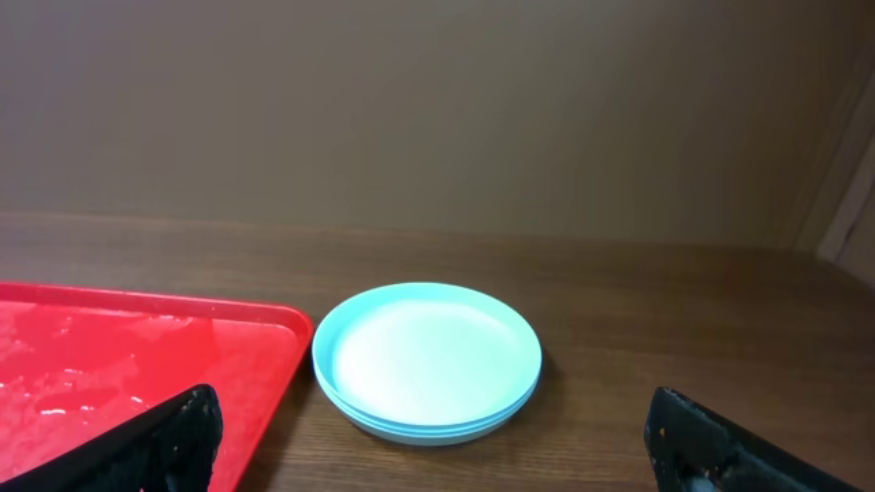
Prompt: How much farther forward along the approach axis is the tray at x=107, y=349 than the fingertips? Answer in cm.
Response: 23.0 cm.

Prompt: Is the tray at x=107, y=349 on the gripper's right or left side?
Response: Left.

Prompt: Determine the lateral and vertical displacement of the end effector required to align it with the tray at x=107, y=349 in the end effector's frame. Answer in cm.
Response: Left 28.0 cm, down 16.6 cm.

